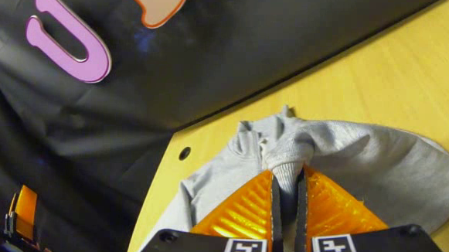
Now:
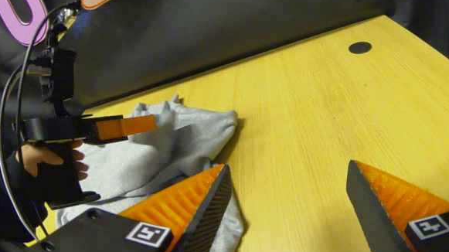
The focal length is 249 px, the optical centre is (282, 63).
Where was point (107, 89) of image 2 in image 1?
[195, 110]
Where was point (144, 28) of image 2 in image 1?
[230, 33]
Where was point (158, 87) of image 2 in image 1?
[255, 98]
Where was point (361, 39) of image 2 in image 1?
out of view
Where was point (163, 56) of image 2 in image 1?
[260, 61]
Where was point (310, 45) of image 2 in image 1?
[429, 21]
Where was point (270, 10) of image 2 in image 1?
out of view
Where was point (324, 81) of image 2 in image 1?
out of view
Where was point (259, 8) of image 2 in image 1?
out of view
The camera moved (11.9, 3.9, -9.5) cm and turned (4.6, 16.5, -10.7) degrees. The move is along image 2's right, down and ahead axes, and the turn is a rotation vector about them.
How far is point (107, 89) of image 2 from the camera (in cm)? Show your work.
In image 1: (195, 110)
Lens distortion: too large to triangulate
Depth by eye ≈ 67.3 cm
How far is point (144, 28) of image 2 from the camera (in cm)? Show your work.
In image 1: (230, 33)
Lens distortion: too large to triangulate
Depth by eye ≈ 61.1 cm
